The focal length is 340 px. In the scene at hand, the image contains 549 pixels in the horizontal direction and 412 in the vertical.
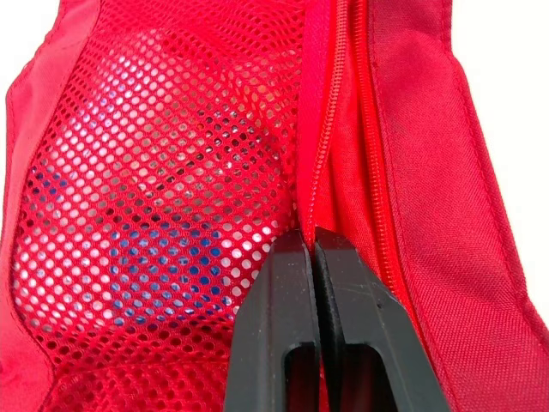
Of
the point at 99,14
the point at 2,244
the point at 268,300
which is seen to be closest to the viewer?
the point at 268,300

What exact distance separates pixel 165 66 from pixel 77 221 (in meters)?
0.061

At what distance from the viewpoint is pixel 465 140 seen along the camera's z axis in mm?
106

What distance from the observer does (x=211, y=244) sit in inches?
3.84

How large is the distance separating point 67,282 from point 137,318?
26 mm

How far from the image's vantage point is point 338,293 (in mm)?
65

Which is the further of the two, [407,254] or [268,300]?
[407,254]

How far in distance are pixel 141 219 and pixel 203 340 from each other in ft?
0.135

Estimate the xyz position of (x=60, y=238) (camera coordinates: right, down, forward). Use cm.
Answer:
(-6.9, 0.9, 10.6)

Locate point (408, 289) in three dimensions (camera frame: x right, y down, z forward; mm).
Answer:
(37, 23, 95)

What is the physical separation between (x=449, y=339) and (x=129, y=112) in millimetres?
121

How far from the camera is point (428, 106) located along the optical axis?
11.1cm

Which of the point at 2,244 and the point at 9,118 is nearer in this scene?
the point at 2,244

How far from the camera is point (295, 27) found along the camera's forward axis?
114 millimetres

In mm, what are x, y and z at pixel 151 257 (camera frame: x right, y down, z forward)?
(-37, 14, 99)

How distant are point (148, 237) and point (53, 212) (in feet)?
0.117

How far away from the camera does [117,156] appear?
11.0 cm

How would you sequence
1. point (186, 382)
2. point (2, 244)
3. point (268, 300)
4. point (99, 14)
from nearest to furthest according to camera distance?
point (268, 300) < point (186, 382) < point (2, 244) < point (99, 14)

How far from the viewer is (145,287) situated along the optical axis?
0.316ft

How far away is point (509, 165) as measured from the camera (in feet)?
0.330

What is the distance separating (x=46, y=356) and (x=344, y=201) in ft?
0.328

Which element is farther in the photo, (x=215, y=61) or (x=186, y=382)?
(x=215, y=61)

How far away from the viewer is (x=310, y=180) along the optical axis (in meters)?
0.095
